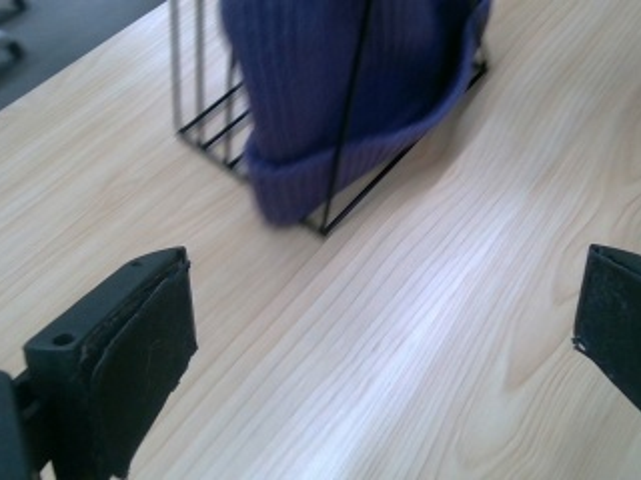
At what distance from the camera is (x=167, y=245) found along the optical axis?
0.963 ft

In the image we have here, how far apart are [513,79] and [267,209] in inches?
8.38

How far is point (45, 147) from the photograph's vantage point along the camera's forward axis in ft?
1.203

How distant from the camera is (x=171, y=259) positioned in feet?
0.286

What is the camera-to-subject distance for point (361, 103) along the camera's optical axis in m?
0.251

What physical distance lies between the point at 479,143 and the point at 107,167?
0.916ft

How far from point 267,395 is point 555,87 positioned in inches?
11.45

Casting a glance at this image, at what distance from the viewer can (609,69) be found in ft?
1.023

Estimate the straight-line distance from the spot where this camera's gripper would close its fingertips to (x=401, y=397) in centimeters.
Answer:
13.2

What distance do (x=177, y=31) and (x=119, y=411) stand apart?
441mm

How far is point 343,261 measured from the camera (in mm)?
265

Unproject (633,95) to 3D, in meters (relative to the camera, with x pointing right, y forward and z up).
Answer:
(0.221, 0.296, 0.103)

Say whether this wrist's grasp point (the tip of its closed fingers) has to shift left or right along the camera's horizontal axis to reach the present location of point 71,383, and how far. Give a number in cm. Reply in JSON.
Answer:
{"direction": "left", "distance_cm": 4.7}

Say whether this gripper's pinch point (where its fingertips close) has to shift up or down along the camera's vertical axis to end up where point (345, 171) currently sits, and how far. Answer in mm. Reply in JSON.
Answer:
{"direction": "up", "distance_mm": 48}

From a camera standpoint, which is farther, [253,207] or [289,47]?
[253,207]

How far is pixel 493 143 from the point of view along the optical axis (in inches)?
11.55

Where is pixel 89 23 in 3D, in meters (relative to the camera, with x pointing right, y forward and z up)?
(-0.847, 1.617, 0.798)

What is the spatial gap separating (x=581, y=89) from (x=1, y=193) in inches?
17.58

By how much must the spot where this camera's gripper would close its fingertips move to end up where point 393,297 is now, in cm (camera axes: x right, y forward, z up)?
(2.8, 13.5, -2.5)

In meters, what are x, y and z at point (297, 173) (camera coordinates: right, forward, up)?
(-0.012, 0.242, 0.037)

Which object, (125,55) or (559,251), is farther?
(125,55)

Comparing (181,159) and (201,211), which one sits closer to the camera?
(201,211)

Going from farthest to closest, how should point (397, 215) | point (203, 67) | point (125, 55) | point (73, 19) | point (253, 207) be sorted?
point (73, 19)
point (125, 55)
point (203, 67)
point (253, 207)
point (397, 215)

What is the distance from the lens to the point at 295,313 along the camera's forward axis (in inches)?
9.98

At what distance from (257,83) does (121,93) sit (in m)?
0.243

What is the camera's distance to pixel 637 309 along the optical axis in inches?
3.00

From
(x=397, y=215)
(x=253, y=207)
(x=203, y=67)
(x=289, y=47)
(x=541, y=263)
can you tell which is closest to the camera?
(x=289, y=47)
